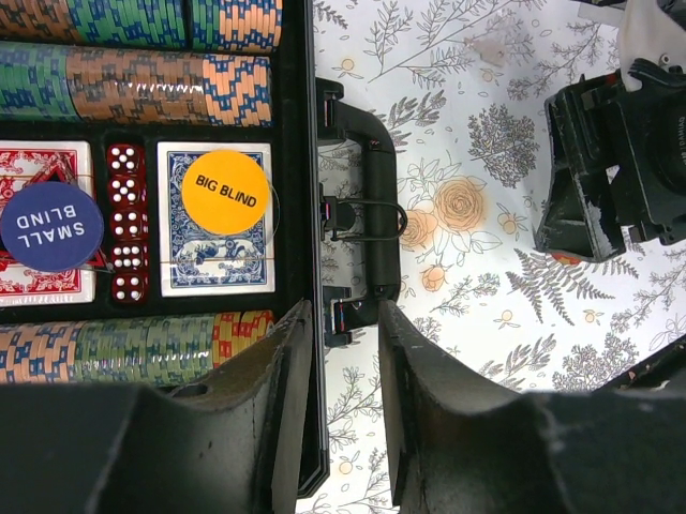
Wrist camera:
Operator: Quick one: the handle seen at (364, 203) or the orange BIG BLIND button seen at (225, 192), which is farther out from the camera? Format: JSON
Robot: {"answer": "handle"}
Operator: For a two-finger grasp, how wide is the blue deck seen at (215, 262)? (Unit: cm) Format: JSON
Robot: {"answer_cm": 6.4}
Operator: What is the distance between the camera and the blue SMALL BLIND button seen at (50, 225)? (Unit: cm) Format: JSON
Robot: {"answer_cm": 21.6}
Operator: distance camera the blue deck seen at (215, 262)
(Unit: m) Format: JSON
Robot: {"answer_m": 0.246}
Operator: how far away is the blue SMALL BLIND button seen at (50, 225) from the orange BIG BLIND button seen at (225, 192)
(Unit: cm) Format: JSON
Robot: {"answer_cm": 9.0}
